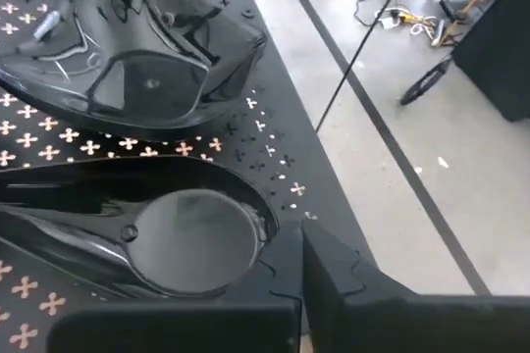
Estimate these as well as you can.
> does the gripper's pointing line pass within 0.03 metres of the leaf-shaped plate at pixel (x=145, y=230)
No.
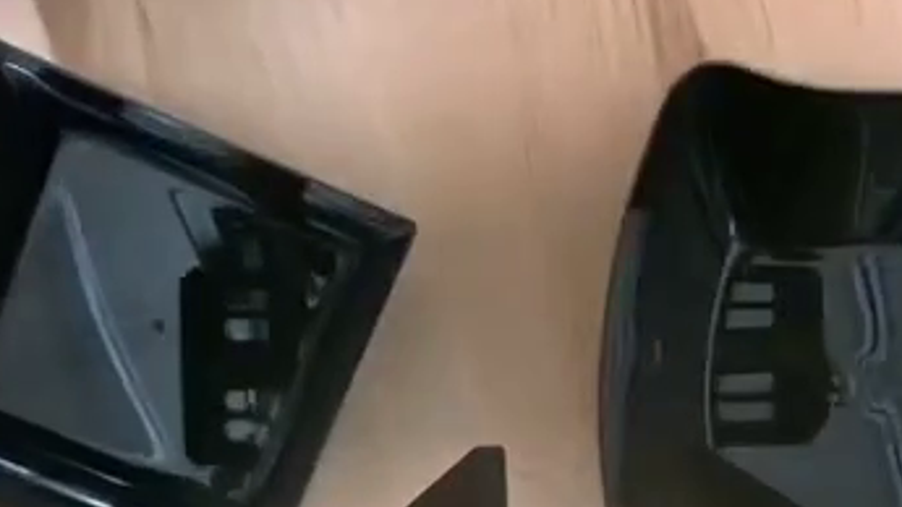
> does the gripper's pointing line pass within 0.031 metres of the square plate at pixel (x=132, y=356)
No.
